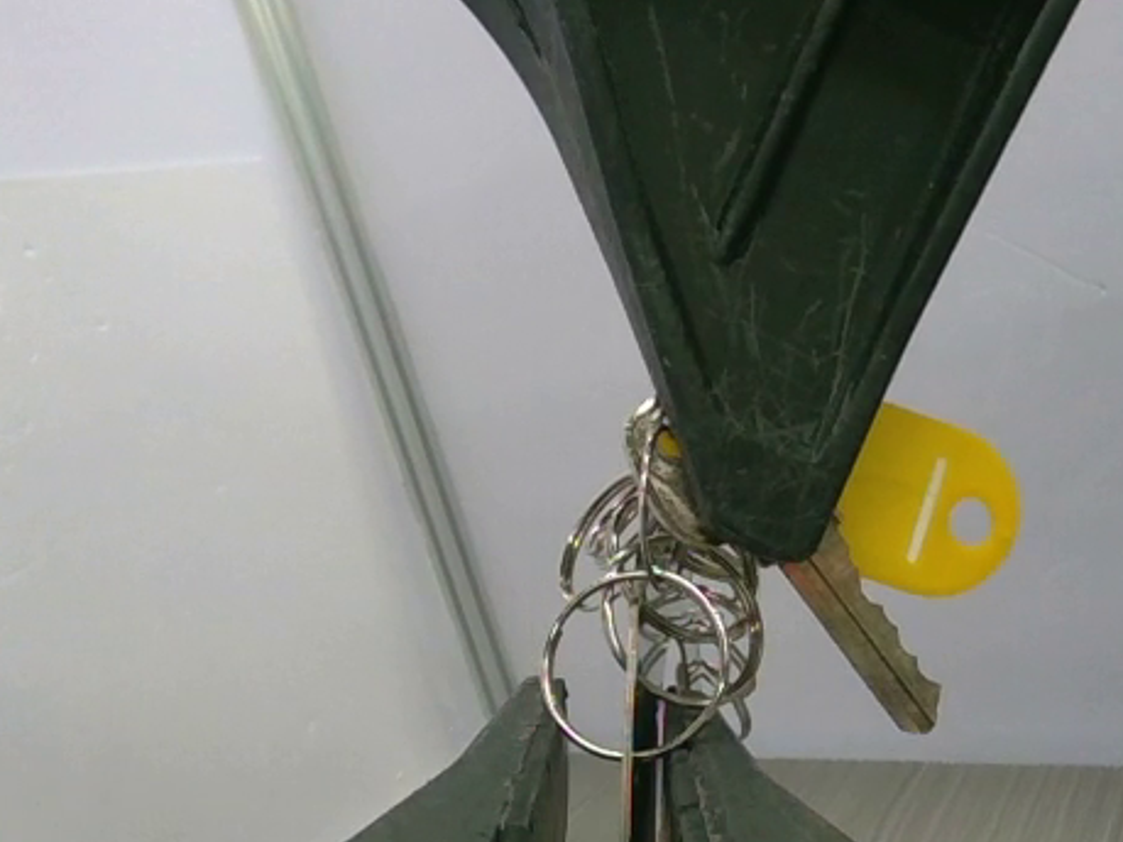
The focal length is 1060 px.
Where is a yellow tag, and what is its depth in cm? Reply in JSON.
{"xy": [928, 466], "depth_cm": 13.0}
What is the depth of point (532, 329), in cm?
86.0
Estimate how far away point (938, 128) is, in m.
0.12
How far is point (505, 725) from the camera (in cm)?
12.2
